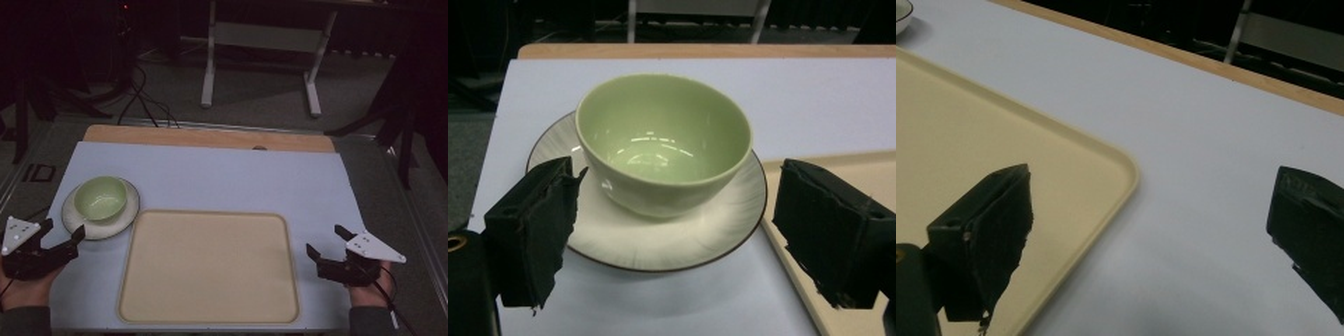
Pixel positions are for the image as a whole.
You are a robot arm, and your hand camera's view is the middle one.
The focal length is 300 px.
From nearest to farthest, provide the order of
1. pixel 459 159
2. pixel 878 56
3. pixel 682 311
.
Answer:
pixel 682 311
pixel 878 56
pixel 459 159

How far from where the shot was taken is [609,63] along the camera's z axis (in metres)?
0.404

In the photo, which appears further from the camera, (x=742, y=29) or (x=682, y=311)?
(x=742, y=29)

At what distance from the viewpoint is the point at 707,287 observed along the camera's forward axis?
20.4 centimetres

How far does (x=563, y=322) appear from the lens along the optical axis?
17.5cm

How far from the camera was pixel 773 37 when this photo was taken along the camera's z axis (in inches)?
86.04

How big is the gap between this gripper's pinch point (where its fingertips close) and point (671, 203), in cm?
7.4

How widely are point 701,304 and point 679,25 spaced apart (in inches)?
86.56

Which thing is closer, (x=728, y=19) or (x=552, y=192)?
(x=552, y=192)

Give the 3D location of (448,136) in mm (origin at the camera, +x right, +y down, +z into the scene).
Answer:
(-893, -126, 1141)

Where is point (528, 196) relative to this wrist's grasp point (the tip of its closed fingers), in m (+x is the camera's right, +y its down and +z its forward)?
(-0.035, -0.001, -0.043)

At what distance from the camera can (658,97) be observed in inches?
10.17

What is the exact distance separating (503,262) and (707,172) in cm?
20.4

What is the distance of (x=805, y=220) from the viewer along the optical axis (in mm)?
88

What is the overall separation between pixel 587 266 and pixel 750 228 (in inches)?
4.43

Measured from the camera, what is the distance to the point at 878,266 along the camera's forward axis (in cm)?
7.2

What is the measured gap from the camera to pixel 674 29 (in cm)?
205.5

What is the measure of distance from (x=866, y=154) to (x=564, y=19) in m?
1.469

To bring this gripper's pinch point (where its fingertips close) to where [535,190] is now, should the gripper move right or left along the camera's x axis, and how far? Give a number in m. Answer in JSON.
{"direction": "left", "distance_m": 0.035}

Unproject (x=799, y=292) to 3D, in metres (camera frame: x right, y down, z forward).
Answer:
(0.082, 0.080, 0.202)

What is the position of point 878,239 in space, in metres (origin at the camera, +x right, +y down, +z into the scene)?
(0.045, 0.016, 0.070)

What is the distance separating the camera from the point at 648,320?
0.604ft

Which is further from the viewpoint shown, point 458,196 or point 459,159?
point 459,159

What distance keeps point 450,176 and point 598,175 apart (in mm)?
1091

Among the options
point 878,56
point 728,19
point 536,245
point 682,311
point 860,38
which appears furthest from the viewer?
point 728,19

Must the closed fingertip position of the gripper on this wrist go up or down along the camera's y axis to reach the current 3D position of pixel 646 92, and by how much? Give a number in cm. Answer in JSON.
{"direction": "up", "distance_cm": 7.0}

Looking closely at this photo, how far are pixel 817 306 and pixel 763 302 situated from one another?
3.2 centimetres
